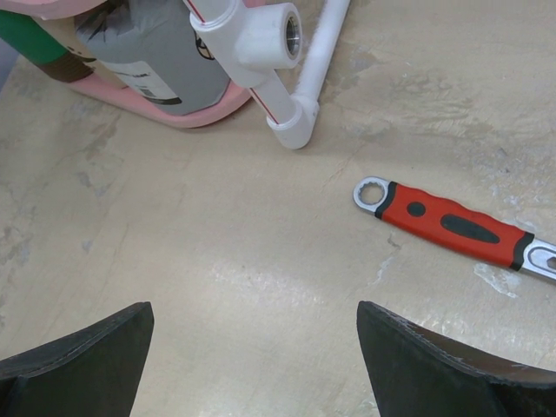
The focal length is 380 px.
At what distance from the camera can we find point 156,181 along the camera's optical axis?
1.409ft

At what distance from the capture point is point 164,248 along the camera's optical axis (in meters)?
0.395

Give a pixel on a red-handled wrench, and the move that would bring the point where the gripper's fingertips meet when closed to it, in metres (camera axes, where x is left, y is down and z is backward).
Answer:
(453, 228), offset (-0.143, -0.023, -0.147)

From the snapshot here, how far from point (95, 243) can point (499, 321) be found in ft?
1.332

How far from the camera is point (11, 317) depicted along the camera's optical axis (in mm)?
440

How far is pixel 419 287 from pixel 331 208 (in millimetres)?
99

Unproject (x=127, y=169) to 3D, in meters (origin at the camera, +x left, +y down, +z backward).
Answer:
(0.185, -0.047, -0.452)

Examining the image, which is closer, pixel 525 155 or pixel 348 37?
pixel 525 155

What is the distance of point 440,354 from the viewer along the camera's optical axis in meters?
0.087

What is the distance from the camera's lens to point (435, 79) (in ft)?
1.161

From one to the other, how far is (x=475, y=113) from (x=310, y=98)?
14.3 centimetres

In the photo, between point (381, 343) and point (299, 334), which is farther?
point (299, 334)

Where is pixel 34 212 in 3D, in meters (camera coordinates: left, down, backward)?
(0.329, 0.005, -0.487)

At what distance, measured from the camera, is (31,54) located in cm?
45.3

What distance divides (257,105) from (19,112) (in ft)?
1.393

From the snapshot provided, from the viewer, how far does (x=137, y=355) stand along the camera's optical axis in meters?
0.122

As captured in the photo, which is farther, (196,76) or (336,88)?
(336,88)

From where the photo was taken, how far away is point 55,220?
0.468 meters
